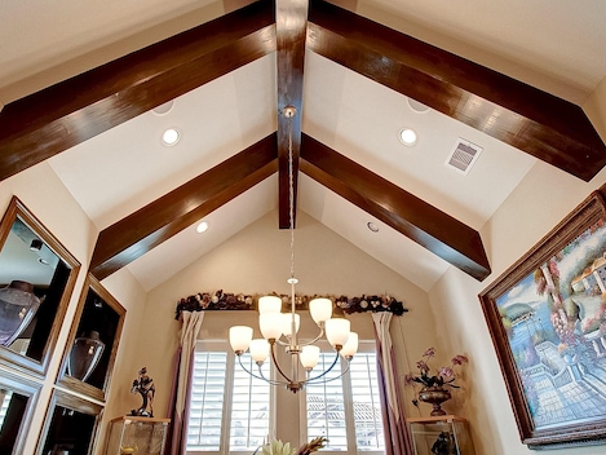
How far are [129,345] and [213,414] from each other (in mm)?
1228

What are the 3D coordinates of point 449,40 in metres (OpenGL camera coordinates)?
(0.92, 1.19, -2.48)

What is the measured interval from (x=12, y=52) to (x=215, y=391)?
3.52 metres

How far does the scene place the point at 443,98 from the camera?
8.18ft

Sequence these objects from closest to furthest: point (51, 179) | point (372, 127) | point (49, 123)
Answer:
point (49, 123), point (51, 179), point (372, 127)

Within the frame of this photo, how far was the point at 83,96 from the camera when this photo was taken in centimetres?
225

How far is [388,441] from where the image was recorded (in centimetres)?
377

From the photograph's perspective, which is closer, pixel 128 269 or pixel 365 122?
pixel 365 122

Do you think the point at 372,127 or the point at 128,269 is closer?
the point at 372,127

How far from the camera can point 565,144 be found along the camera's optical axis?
2180 mm

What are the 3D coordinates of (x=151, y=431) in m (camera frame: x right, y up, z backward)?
(-1.52, -2.04, -3.63)

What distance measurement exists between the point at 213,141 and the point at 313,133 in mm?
1015

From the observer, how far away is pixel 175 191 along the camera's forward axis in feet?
11.7

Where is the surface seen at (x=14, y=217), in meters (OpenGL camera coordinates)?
(-1.81, 0.06, -2.26)

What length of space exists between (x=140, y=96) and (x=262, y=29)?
3.15ft

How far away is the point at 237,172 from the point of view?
385 cm

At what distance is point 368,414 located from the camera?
408 centimetres

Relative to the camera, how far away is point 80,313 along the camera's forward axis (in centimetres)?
310

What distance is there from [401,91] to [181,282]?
11.3 feet

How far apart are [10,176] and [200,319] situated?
261 centimetres

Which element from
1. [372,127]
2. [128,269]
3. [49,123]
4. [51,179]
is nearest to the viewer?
[49,123]

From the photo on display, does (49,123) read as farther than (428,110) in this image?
No

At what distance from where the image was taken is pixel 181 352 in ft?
13.5
